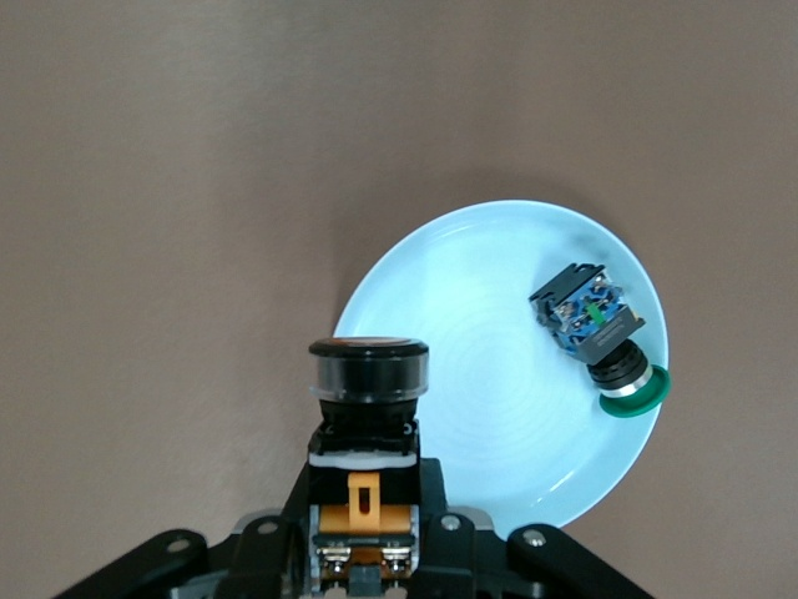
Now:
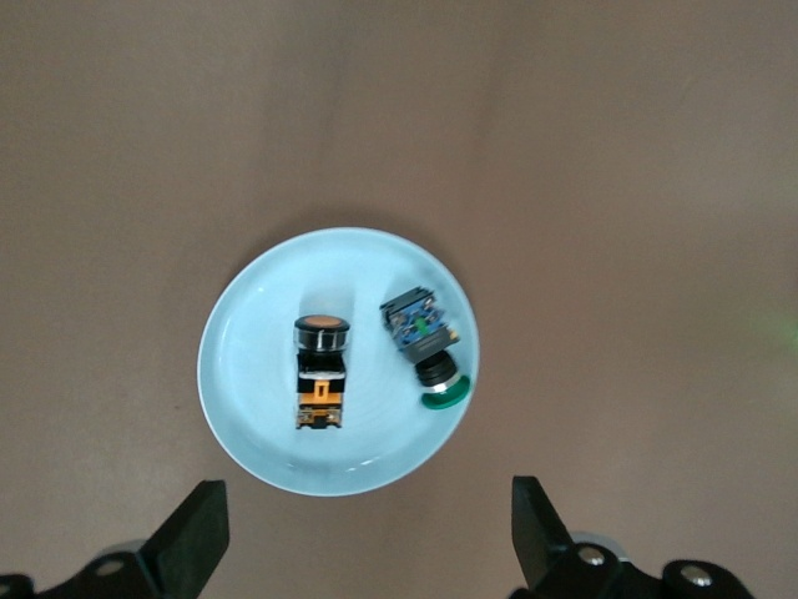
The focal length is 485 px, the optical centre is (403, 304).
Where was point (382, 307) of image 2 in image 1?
[533, 298]
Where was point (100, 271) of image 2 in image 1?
[190, 319]
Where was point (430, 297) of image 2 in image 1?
[600, 274]
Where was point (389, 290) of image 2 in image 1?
[537, 274]
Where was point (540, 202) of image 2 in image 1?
[714, 120]
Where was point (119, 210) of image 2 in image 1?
[197, 240]
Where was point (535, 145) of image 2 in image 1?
[698, 43]
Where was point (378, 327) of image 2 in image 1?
[531, 324]
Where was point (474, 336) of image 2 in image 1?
[660, 312]
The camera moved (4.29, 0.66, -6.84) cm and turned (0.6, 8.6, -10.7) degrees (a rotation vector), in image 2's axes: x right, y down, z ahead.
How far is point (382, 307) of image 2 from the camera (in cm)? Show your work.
Same point in image 1: (533, 298)
Lens distortion: small
Without the rotation = (533, 298) rotated by (-0.6, -8.6, 10.7) degrees = (456, 320)
Parallax in x = 456 - 382 = 74 px
Pixels from centre = 456 - 403 = 53 px
Depth = (focal length × move right - pixels from centre × move ahead) / parallax = (485 × 4.29 - 53 × (-6.84)) / 74 = (2080.65 - (-362.52)) / 74 = 2443.17 / 74 = 33.0 cm
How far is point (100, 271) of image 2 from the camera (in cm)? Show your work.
Same point in image 1: (190, 319)
Lens distortion: small
Without the rotation = (190, 319) rotated by (-0.6, -8.6, 10.7) degrees = (97, 275)
Parallax in y = 275 - 271 = 4 px, too small to triangulate
Estimated depth ≈ 28.2 cm
